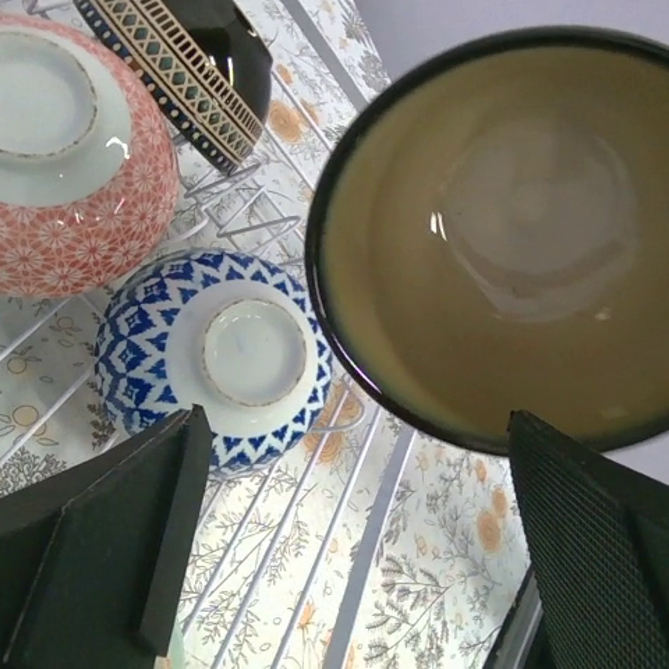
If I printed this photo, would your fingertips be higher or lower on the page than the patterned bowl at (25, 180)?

Lower.

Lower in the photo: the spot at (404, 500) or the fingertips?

The spot at (404, 500).

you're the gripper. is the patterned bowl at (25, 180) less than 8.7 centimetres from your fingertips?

No.

